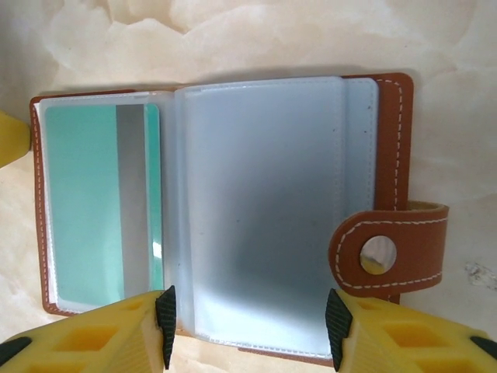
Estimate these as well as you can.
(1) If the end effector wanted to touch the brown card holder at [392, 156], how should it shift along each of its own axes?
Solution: Right by 4.6 cm, up by 3.9 cm and forward by 2.4 cm
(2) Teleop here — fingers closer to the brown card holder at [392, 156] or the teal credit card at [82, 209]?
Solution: The brown card holder
